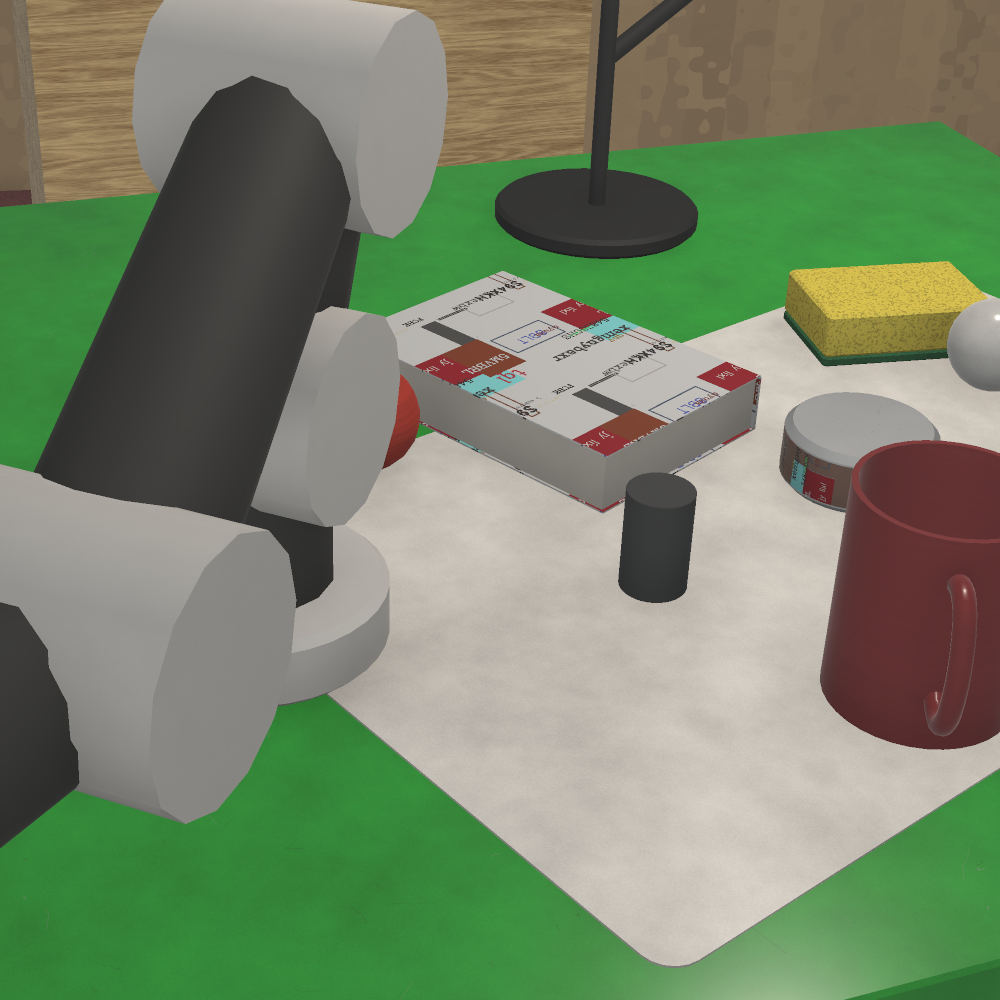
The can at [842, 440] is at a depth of 96.5 centimeters.
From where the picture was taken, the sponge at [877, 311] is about 111.2 centimeters away.
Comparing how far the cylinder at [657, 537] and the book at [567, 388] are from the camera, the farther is the book.
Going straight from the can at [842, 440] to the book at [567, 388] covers 15.5 centimeters.
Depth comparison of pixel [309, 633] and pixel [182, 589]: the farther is pixel [309, 633].
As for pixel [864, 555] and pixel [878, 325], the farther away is pixel [878, 325].
